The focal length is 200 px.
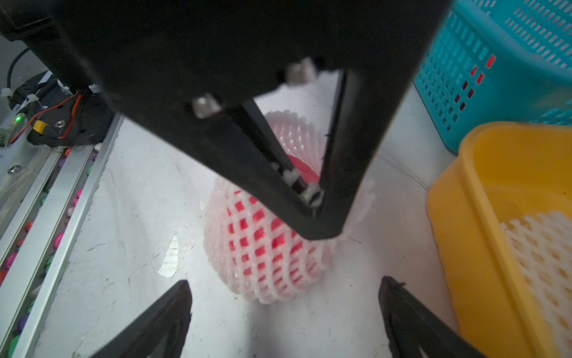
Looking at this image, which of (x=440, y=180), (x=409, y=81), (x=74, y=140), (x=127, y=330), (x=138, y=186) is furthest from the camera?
(x=74, y=140)

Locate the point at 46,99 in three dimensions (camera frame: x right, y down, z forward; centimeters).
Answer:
(-28.9, -8.6, 24.5)

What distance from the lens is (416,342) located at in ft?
0.232

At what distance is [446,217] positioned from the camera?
0.151 m

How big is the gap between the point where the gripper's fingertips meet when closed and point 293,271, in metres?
0.014

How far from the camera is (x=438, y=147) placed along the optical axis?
223mm

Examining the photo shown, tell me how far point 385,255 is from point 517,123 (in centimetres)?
13.4

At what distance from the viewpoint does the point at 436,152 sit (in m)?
0.219

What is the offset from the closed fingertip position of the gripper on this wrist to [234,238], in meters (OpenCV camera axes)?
(-0.025, -0.020, 0.007)

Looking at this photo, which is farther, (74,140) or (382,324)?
(74,140)

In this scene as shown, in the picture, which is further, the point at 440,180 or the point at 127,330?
the point at 440,180

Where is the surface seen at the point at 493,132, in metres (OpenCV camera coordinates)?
(0.158, -0.029, 0.150)

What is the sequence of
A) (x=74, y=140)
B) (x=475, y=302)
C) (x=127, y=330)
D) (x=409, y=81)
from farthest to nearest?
(x=74, y=140), (x=475, y=302), (x=127, y=330), (x=409, y=81)

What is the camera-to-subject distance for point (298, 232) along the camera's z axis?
7.7cm

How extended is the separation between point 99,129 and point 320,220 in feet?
0.879

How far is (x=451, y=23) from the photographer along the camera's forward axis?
0.191m

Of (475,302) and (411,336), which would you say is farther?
(475,302)

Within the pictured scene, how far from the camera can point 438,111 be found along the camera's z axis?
224 millimetres

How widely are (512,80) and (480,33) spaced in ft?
0.132

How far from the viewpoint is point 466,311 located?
0.129 m

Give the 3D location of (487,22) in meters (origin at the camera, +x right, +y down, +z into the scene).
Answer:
(0.150, -0.103, 0.145)

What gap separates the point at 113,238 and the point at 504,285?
0.861 feet

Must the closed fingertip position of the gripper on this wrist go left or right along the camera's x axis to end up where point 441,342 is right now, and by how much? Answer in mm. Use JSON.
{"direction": "right", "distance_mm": 46}

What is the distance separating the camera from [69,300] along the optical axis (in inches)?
5.70

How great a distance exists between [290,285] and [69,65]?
0.317 metres

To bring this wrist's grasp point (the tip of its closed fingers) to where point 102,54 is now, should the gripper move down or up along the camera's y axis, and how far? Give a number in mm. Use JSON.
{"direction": "up", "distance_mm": 69}

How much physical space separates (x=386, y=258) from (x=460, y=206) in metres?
0.062
